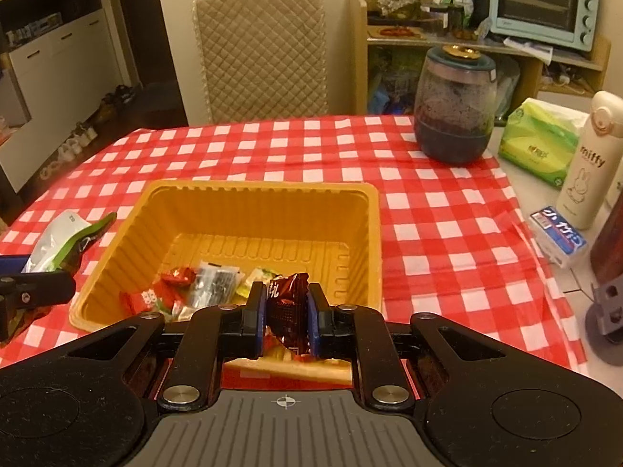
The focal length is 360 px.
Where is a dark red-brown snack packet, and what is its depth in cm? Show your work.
Location: (286, 301)
Endpoints: (287, 276), (287, 348)
Size in the image = 348 − 276 = 72 px
Actual size ≈ 2.7 cm
Distance from the camera = focal length × actual size ÷ size in the image = 360 × 2.7 ÷ 72 = 13.5 cm
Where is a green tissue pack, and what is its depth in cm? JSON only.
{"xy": [539, 143], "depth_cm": 44.3}
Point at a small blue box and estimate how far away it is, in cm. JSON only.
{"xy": [558, 239], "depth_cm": 32.8}
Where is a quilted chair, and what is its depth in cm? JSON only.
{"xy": [260, 53], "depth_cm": 109.7}
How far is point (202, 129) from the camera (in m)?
0.651
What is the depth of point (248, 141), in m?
0.599
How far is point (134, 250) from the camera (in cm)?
36.4
